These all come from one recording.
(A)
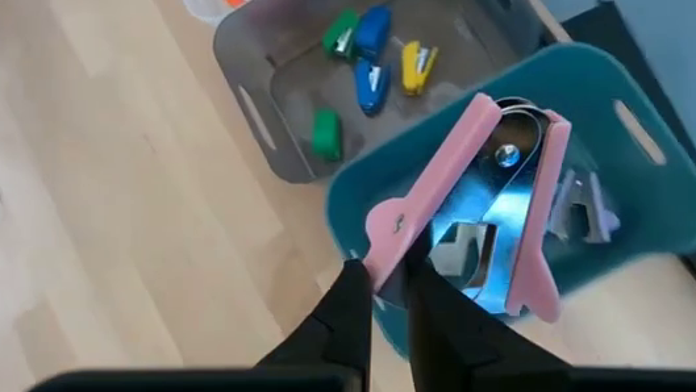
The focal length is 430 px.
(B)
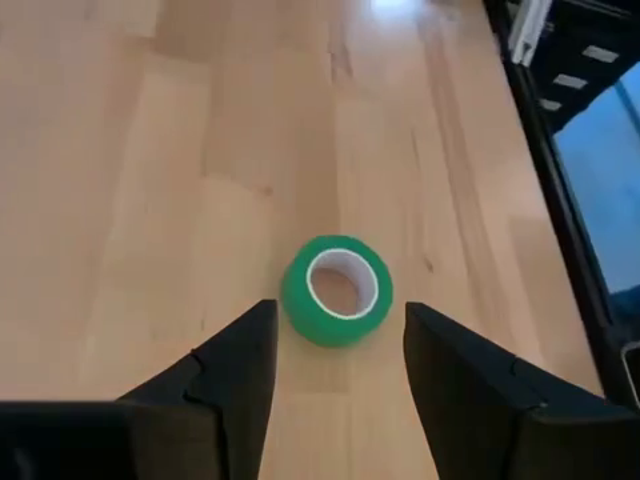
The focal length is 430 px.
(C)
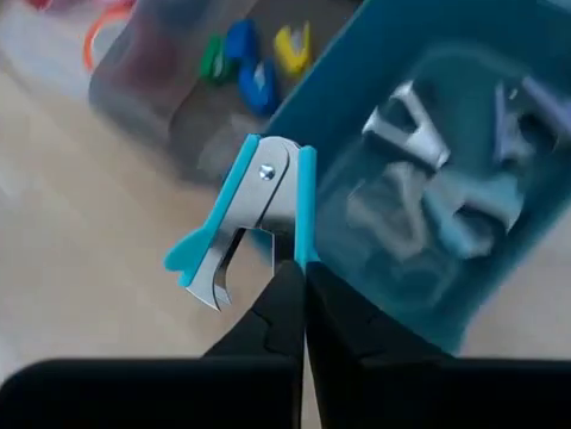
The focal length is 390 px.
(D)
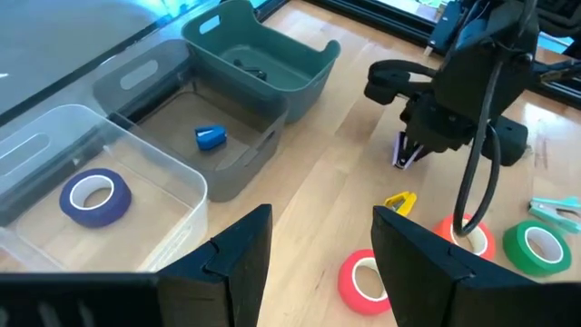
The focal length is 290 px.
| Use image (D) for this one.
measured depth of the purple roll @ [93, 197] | 33.2 centimetres |
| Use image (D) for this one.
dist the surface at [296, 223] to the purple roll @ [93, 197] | 23.4 centimetres |
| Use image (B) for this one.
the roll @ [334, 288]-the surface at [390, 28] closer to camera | the roll @ [334, 288] |
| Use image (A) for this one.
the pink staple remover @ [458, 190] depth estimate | 10.4 centimetres |
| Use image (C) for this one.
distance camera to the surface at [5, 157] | 40.4 centimetres |
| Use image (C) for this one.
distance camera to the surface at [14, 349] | 34.7 centimetres |
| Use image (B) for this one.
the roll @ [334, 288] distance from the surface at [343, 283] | 0.7 centimetres |
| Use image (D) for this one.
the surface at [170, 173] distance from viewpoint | 32.8 centimetres |
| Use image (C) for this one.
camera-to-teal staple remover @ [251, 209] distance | 13.1 centimetres |
